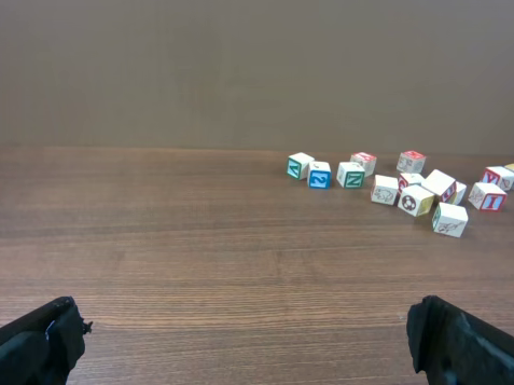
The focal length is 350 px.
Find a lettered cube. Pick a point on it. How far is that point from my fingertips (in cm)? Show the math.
Where the fingertips would meet: at (247, 315), depth ≈ 9.5 cm
Lettered cube: at (488, 195), depth ≈ 48.4 cm
Ahead = object depth − fingertip depth = 48.4 − 9.5 = 38.9 cm
Right of the fingertips ≈ 33.2 cm
Down from the fingertips ≈ -2.8 cm
Total distance = √(ahead² + right² + down²) = √(38.9² + 33.2² + (-2.8)²) = 51.2 cm
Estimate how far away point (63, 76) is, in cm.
54.2
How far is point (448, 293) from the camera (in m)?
0.347
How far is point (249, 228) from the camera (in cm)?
42.4
